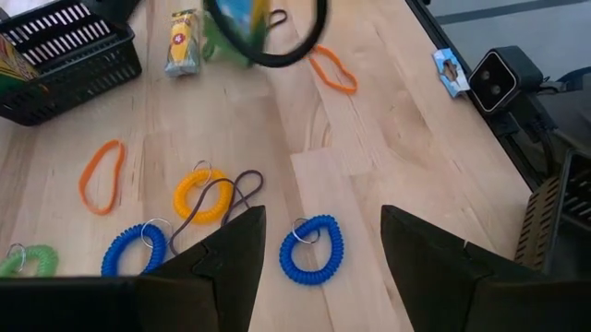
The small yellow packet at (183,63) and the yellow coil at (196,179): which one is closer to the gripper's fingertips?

the yellow coil

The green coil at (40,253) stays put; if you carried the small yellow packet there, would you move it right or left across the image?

left

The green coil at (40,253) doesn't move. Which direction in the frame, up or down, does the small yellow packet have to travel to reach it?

down

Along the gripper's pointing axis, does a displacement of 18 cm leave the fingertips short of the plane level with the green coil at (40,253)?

no

